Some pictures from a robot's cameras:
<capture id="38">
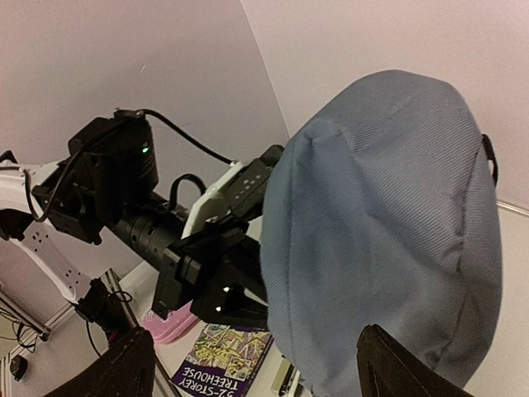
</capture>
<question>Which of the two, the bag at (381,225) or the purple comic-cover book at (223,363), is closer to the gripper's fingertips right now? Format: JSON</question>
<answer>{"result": "bag"}</answer>
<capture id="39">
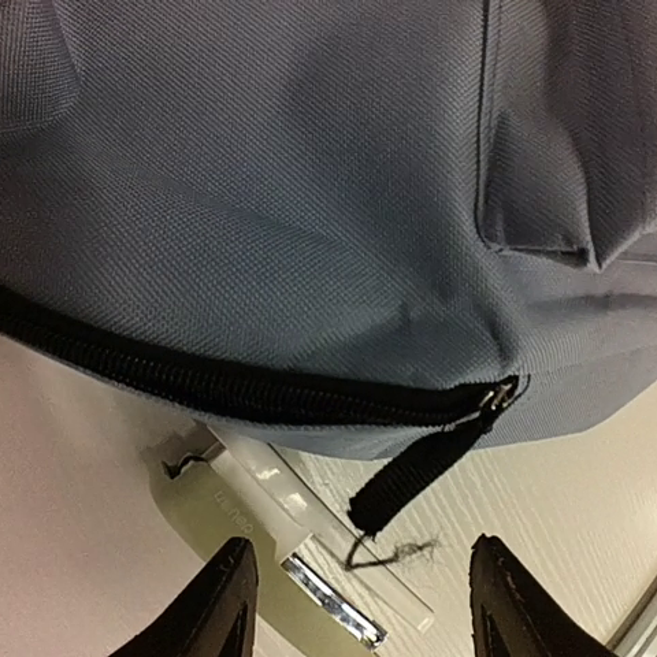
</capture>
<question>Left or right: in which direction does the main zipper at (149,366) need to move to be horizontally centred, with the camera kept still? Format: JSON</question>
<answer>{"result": "right"}</answer>
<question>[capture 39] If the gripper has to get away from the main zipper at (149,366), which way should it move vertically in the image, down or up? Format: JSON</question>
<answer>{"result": "down"}</answer>
